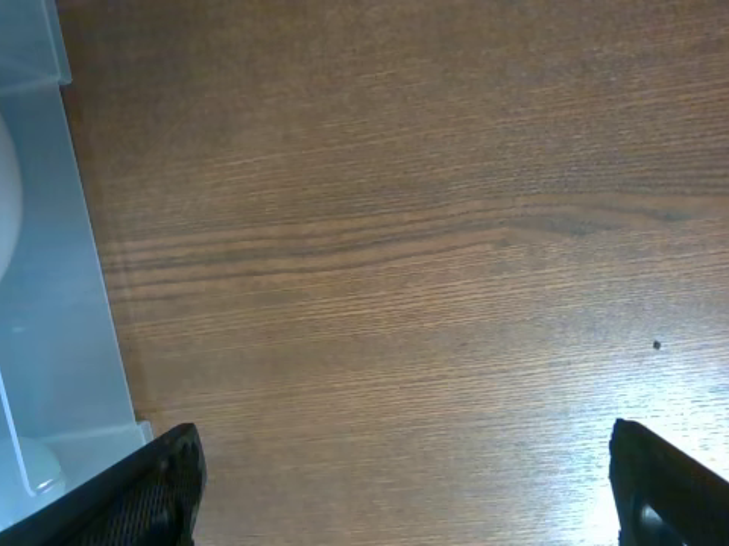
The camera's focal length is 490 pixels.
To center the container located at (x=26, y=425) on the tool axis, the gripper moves 0.230 metres left and 0.142 metres down.
